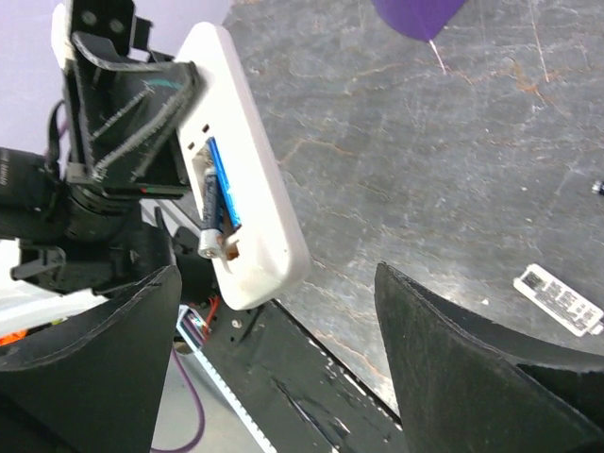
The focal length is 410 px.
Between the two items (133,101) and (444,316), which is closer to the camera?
(444,316)

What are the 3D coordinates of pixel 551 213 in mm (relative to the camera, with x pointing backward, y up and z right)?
(-324, 10, 193)

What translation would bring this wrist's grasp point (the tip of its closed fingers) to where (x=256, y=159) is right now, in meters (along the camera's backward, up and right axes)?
(-0.017, 0.045, -0.009)

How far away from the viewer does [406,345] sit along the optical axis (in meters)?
0.114

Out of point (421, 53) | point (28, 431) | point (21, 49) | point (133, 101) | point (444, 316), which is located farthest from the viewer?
point (21, 49)

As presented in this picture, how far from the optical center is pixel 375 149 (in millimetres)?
428

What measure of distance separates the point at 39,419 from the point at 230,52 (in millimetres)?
167

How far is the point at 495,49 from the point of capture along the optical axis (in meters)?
0.376

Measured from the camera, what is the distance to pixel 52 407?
0.065 m

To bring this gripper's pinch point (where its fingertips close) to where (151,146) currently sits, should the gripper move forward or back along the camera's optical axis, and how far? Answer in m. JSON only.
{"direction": "forward", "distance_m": 0.050}

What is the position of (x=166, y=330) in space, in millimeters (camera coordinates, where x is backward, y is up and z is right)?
(-129, -34, -44)

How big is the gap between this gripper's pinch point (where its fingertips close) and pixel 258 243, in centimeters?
2.0

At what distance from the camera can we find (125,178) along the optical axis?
0.707 ft

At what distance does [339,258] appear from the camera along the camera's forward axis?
0.426 metres

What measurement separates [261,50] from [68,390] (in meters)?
0.570

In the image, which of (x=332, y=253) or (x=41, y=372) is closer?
(x=41, y=372)

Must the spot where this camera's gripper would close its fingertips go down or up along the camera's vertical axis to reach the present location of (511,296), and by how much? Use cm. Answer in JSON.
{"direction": "down", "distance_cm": 3.8}

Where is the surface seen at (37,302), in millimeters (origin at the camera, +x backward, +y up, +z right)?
(-386, -75, -261)

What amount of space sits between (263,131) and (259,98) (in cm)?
40.0

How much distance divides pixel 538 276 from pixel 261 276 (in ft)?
0.823

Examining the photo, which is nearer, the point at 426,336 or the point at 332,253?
the point at 426,336

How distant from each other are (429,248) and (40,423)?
349 mm

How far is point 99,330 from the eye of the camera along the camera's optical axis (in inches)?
3.30

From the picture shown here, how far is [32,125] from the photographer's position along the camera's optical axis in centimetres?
57.8

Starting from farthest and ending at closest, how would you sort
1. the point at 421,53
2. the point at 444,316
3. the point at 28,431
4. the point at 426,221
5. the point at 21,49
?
the point at 21,49, the point at 421,53, the point at 426,221, the point at 444,316, the point at 28,431

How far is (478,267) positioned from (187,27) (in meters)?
0.575

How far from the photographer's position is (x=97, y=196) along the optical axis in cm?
26.5
